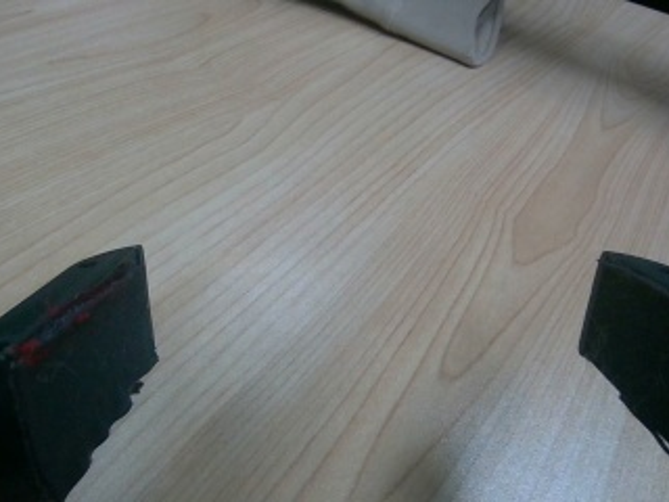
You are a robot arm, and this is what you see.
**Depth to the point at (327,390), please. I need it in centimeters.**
about 12.2 cm

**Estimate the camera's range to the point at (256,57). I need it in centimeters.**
about 24.2 cm

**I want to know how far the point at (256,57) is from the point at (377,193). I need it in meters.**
about 0.118 m

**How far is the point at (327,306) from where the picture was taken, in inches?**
about 5.5 in

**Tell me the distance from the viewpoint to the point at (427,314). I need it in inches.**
about 5.7 in

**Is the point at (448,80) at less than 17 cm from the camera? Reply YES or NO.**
NO

